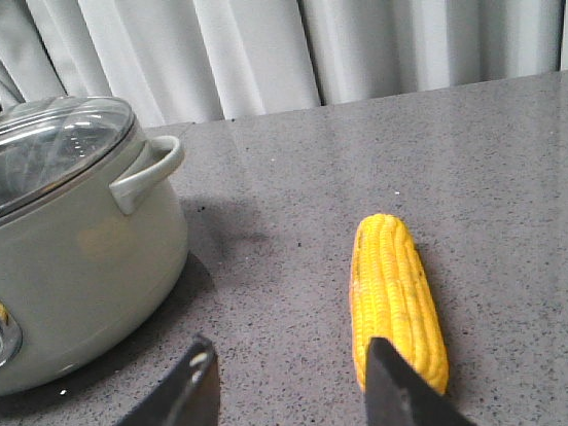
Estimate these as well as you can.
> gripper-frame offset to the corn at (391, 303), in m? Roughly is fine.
Right 0.06 m, down 0.07 m and forward 0.16 m.
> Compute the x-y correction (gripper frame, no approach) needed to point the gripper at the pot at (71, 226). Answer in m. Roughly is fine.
Left 0.14 m and down 0.04 m.
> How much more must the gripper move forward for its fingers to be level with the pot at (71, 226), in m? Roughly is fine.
0.21 m.
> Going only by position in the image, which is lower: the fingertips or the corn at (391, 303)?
The fingertips.
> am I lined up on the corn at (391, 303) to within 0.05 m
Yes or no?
No.
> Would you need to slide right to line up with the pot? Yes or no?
No.
